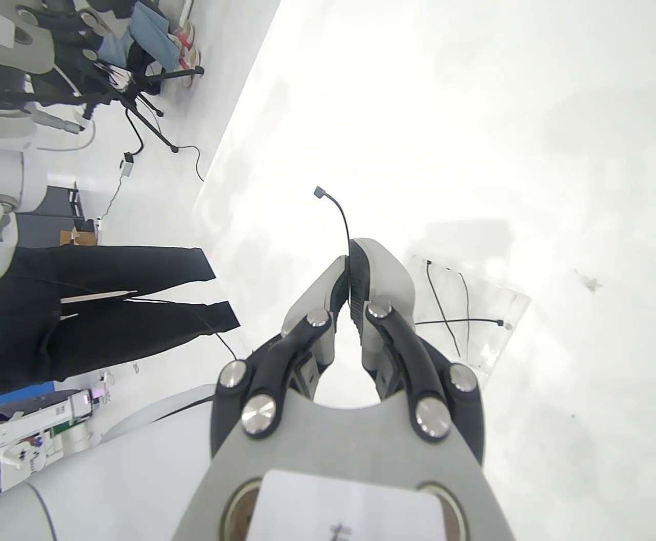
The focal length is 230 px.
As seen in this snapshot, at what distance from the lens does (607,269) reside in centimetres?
16.5

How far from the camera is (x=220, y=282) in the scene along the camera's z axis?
0.45m

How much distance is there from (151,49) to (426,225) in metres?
2.30

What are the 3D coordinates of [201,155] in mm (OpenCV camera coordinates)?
(-1139, -754, 1772)

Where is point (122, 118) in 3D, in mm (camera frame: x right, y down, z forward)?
(-2498, -1496, 2533)

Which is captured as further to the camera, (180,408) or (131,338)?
(131,338)

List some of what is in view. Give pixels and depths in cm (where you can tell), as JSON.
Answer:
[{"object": "thin black zip tie", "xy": [341, 211]}, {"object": "white table", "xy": [460, 127], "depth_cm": 21.2}, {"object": "clear tray", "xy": [505, 308]}]

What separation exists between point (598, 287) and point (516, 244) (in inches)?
2.27

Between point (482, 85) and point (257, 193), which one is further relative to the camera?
point (257, 193)

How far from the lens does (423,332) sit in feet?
0.78

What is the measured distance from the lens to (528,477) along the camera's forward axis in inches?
7.62

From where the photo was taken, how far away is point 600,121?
163 mm

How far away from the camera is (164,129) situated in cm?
206.7

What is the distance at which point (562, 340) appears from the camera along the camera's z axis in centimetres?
17.9

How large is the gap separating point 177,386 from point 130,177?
228.2 centimetres

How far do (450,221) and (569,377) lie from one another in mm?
153

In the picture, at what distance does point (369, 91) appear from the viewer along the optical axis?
26.1 cm

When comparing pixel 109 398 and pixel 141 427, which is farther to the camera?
pixel 109 398
